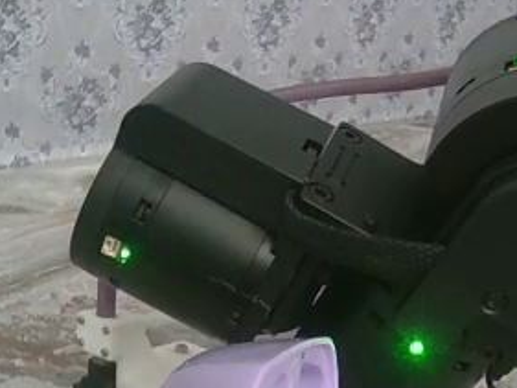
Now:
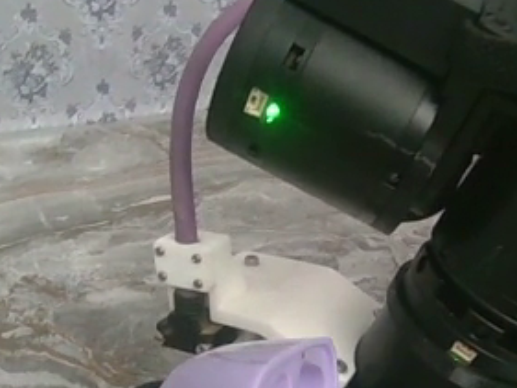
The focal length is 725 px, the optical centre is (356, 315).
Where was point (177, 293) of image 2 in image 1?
moved
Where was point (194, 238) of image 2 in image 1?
moved
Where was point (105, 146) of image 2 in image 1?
hidden
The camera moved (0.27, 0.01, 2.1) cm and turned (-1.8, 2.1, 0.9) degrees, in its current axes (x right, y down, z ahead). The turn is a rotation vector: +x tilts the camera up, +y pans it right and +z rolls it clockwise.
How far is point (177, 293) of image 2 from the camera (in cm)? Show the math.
Same point in image 1: it moved, so can't triangulate
Depth ≈ 24.3 cm
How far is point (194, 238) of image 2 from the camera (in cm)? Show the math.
Same point in image 1: it moved, so can't triangulate
Depth ≈ 23.7 cm
